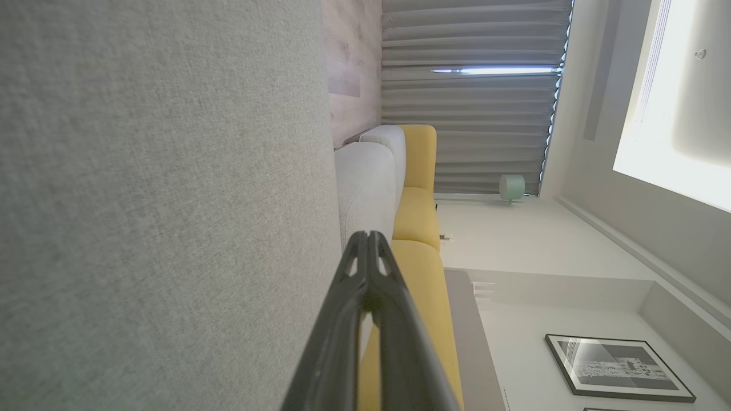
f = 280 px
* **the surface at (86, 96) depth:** 9.0 cm
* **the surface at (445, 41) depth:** 312.3 cm
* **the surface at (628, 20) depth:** 239.5 cm
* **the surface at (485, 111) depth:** 331.1 cm
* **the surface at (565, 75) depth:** 300.7 cm
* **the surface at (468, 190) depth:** 369.4 cm
